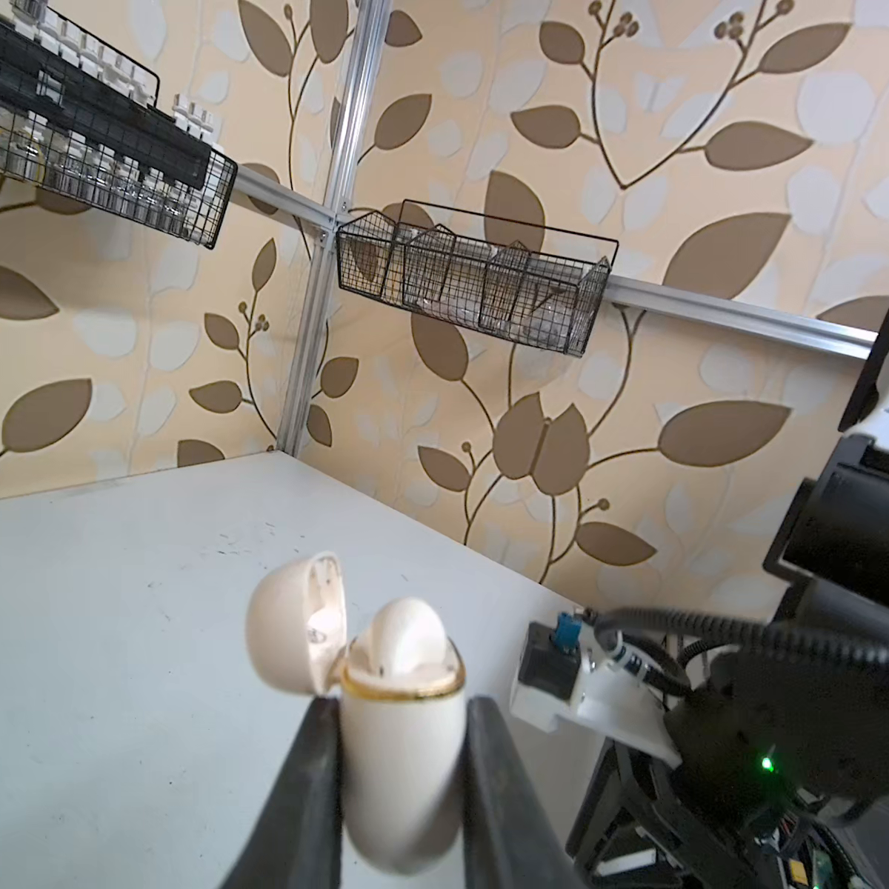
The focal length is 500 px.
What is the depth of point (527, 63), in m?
0.738
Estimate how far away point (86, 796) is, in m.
0.303
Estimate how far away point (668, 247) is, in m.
0.667
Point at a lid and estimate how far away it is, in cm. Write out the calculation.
Location: (298, 597)
Edge pixels: (247, 625), (346, 622)
Span in pixels = √((346 - 247)² + (625 - 622)²) = 99 px
Actual span ≈ 1.9 cm
Depth = focal length · actual span / span in pixels = 500 · 1.9 / 99 = 9.6 cm
